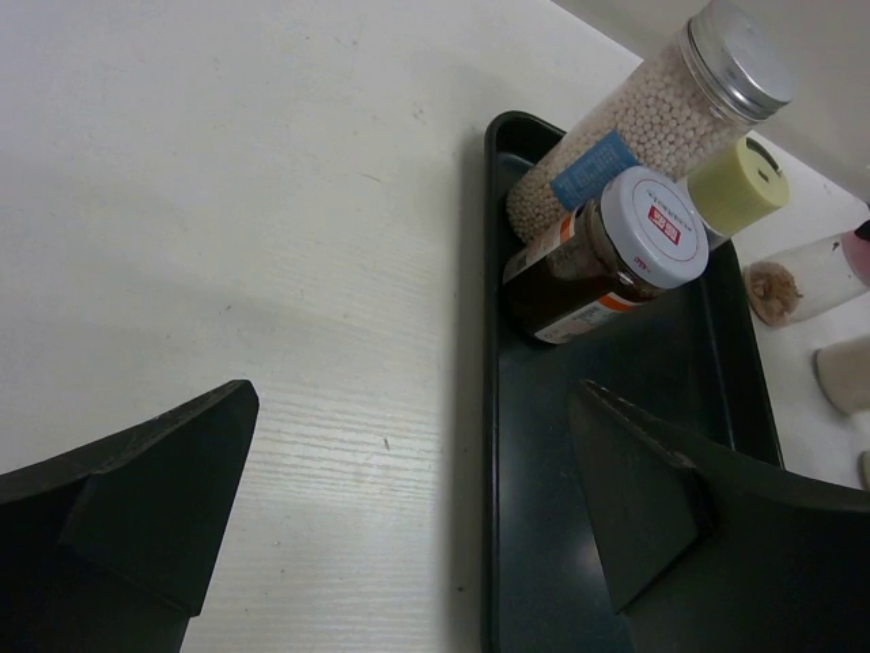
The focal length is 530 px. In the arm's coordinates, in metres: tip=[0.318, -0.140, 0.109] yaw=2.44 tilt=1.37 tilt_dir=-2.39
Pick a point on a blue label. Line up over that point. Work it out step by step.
Blue label: pixel (593, 168)
Spot straight below the gripper: (300, 461)
Error right in the picture ≈ 0.116 m
Error up in the picture ≈ 0.152 m
Picture right, in the arm's axes = (cos(yaw), sin(yaw)) = (cos(2.44), sin(2.44)) = (-0.764, 0.645)
Picture up, in the arm's axes = (-sin(yaw), cos(yaw)) = (-0.645, -0.764)
Move = error right × picture right + error up × picture up = 0.116 × (-0.764, 0.645) + 0.152 × (-0.645, -0.764) = (-0.187, -0.041) m
Goal = tip + move = (0.318, -0.140) + (-0.187, -0.041) = (0.131, -0.181) m
Length of the move = √((-0.187)² + (-0.041)²) = 0.191 m
Lined up already (within 0.02 m)? 0.191 ≥ 0.02, so no
